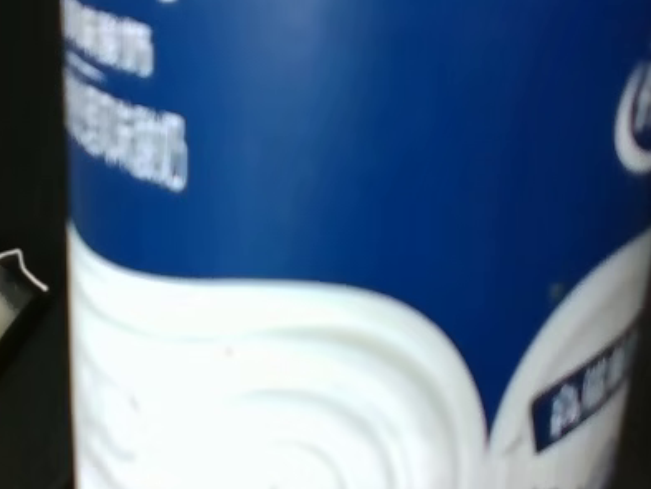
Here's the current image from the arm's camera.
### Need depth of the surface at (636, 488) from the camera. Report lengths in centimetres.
34.8 centimetres

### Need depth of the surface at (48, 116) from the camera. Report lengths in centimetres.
44.2 centimetres

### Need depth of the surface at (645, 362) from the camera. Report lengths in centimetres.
35.9 centimetres

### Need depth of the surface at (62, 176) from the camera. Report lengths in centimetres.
43.0 centimetres

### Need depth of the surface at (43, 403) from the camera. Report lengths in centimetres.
41.0 centimetres

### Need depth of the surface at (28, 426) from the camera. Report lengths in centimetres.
40.7 centimetres

